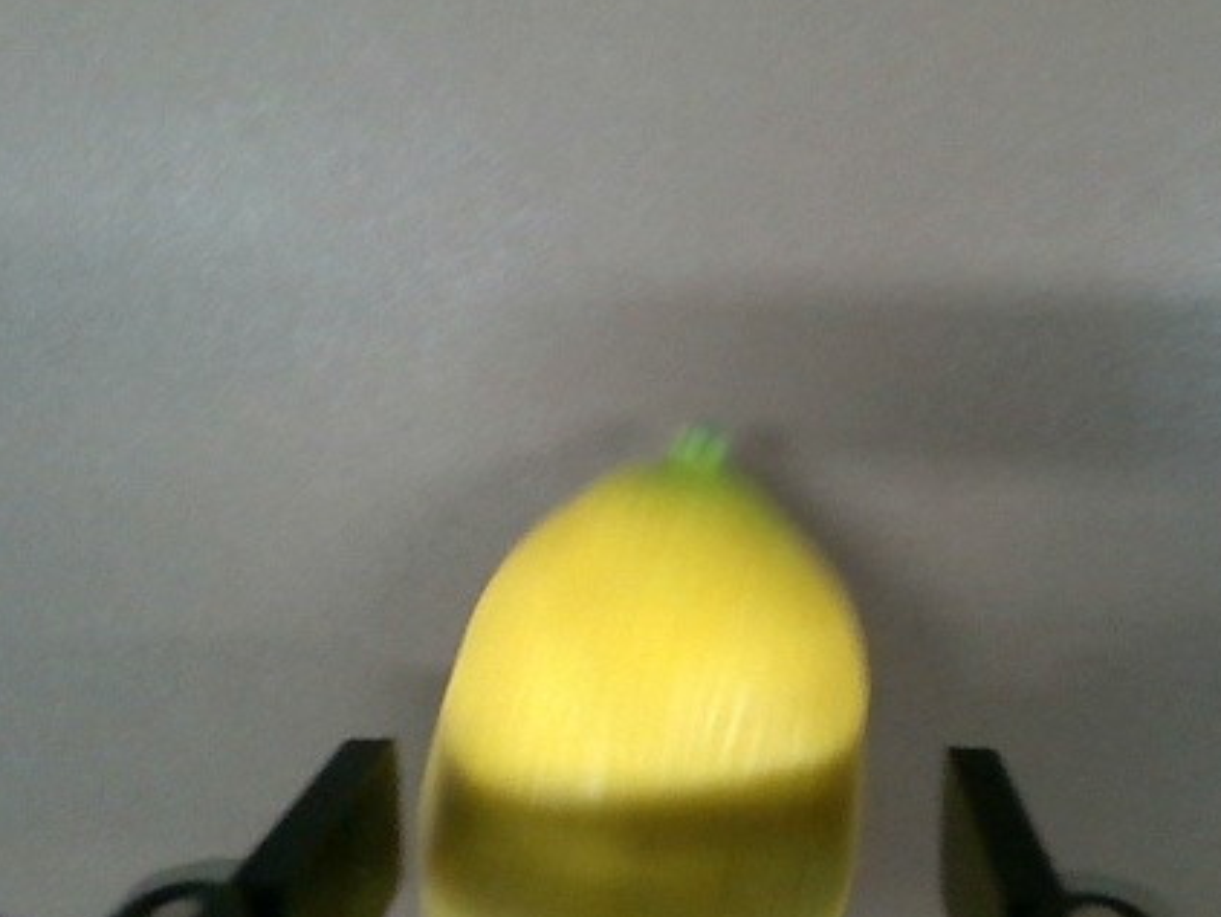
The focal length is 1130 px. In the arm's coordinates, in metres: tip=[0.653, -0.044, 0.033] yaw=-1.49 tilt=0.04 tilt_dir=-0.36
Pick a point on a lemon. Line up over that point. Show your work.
Lemon: at (649, 768)
Spot straight below the gripper: (670, 818)
Gap right in the image ≈ -0.002 m
Gap up in the image ≈ 0.014 m
Image right, in the arm's axes = (cos(yaw), sin(yaw)) = (cos(-1.49), sin(-1.49)) = (0.081, -0.997)
Image up, in the arm's axes = (-sin(yaw), cos(yaw)) = (0.997, 0.081)
Move = gap right × image right + gap up × image up = -0.002 × (0.081, -0.997) + 0.014 × (0.997, 0.081) = (0.014, 0.003) m
New position = tip + move = (0.653, -0.044) + (0.014, 0.003) = (0.667, -0.041) m
Distance to move = √(0.014² + 0.003²) = 0.014 m
Lined up before moving (within 0.02 m)? 0.014 < 0.02, so yes
